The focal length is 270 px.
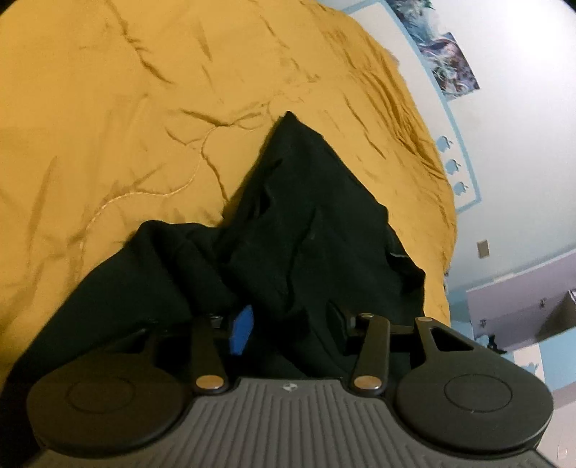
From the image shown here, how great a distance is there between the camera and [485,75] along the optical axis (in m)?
1.242

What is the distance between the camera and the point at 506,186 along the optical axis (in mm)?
1575

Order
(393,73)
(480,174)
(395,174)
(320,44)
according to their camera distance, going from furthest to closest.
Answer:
(480,174)
(393,73)
(395,174)
(320,44)

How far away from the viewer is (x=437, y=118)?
1.544m

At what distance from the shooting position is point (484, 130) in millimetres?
1456

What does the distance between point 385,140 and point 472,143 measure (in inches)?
43.74

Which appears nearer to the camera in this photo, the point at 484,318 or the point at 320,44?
the point at 320,44

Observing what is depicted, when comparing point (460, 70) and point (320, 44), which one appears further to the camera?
point (460, 70)

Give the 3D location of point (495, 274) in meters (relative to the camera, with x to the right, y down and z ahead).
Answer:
(1.971, 0.328, 1.985)

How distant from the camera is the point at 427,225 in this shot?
1290mm

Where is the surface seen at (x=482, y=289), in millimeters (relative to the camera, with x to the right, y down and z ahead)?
(1521, 382, 1675)

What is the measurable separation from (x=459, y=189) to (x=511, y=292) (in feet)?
3.107

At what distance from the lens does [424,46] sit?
1.306 metres

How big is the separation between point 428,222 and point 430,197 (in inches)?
9.04

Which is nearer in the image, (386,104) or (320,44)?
(320,44)

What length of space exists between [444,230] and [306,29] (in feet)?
4.618

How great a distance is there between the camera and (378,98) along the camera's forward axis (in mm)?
1189

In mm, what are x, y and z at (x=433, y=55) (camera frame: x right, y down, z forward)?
(1005, -1265, 1319)

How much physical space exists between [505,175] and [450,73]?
0.881 metres

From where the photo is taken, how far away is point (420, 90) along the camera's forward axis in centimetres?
148.0

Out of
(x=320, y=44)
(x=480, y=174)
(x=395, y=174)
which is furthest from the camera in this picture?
(x=480, y=174)

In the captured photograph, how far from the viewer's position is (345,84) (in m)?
0.796

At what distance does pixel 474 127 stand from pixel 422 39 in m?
0.730
